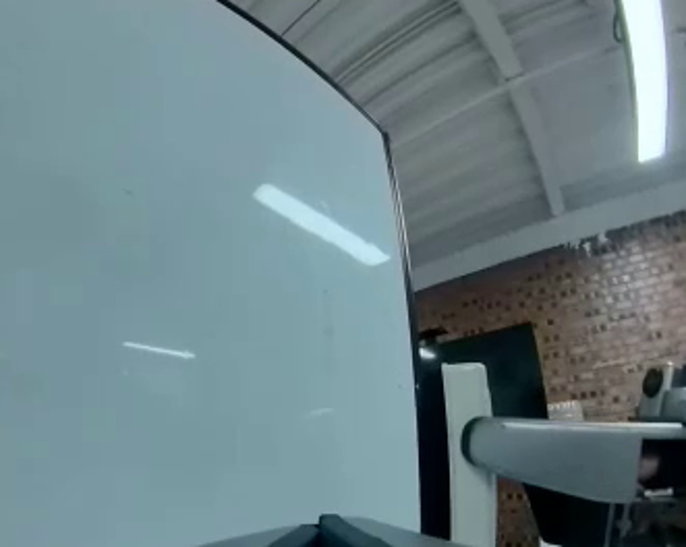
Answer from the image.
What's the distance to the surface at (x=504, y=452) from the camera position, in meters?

0.111 m

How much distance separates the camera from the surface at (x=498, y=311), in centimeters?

217.8 cm

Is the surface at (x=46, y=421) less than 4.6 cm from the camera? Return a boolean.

False

